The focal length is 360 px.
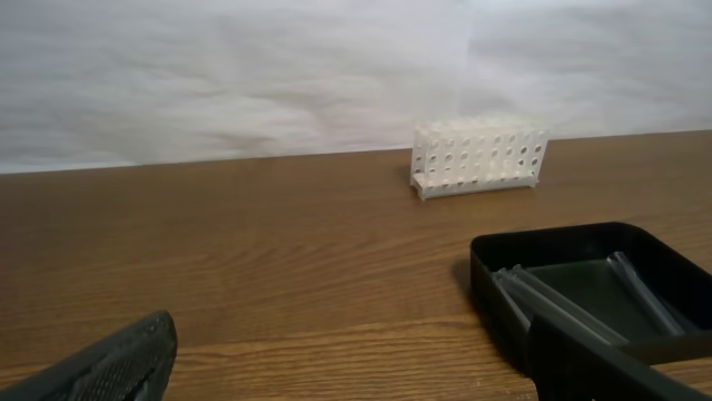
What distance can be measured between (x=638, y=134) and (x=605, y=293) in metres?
0.536

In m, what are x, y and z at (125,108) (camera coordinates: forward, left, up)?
(0.567, 0.353, 0.147)

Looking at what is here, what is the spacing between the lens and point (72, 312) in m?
0.333

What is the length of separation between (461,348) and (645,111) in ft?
2.227

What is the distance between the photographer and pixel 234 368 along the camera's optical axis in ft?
0.921

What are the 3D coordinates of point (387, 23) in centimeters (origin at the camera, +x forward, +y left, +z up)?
(55.0, -6.1, 27.2)

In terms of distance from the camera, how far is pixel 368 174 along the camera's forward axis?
1.869ft

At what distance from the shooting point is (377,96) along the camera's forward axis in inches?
23.72

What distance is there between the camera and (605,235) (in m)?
0.366

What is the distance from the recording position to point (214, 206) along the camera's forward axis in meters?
0.495

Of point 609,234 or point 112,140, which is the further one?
point 112,140

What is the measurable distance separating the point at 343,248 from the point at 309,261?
41mm

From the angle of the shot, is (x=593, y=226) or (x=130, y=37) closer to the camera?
(x=593, y=226)

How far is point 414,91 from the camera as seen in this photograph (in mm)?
606

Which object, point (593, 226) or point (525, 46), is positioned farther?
point (525, 46)

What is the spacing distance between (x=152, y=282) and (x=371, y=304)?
0.730 ft

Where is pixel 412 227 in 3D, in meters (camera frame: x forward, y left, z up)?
(0.443, -0.078, -0.032)

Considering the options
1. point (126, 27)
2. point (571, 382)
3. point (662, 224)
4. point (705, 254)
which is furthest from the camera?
point (126, 27)

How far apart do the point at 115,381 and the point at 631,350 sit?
32.1cm

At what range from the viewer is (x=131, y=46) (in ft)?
1.721

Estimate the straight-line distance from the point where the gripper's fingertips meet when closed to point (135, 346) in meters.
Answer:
0.051

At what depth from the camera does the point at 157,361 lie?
90 millimetres

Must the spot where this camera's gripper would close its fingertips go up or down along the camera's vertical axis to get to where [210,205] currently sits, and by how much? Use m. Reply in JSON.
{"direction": "up", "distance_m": 0.030}

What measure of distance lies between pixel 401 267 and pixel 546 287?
0.459 ft

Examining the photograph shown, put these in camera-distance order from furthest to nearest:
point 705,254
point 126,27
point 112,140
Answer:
point 112,140, point 126,27, point 705,254

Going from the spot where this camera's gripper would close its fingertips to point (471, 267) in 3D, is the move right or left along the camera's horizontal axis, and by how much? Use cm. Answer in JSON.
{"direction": "right", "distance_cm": 11.7}

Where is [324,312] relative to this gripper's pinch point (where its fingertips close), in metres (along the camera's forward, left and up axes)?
(0.232, 0.022, -0.065)
